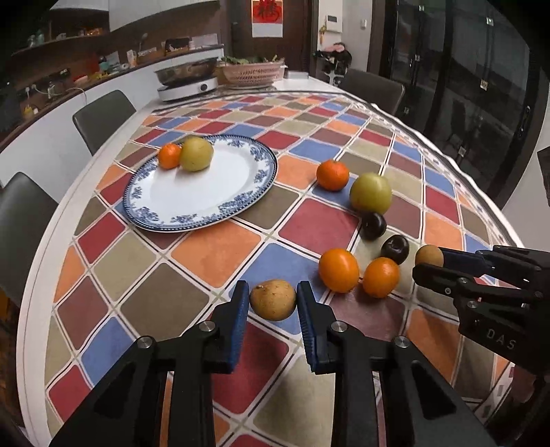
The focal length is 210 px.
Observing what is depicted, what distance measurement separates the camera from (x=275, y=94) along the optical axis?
0.590 m

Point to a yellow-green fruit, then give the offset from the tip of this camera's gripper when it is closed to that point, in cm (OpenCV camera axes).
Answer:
(196, 154), offset (-10.0, -14.0, 12.1)

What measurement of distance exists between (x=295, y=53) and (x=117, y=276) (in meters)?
2.588

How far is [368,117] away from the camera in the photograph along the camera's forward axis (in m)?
0.474

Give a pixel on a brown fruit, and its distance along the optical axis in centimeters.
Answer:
(272,300), 10.9 centimeters

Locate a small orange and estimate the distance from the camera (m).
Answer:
(169,155), 0.268 m

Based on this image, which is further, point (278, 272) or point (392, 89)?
point (392, 89)

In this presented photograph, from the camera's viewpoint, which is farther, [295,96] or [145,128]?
[295,96]

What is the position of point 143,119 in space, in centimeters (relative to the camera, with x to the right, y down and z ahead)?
(-41.8, -37.0, 51.6)

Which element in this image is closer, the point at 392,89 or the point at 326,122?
the point at 326,122

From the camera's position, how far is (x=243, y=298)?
105mm

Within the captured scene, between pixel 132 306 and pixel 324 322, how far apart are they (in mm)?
167

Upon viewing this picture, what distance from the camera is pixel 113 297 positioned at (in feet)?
0.514

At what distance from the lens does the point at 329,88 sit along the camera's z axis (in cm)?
73.0

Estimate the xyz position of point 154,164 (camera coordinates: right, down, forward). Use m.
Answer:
(-0.189, -0.110, 0.286)

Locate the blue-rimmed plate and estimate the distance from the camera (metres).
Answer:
(241, 203), 0.218 metres

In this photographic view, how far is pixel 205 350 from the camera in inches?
2.69

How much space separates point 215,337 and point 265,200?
0.602 ft

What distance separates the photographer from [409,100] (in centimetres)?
118.4

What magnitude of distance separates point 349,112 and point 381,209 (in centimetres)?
42.5

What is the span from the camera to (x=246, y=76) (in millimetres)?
596
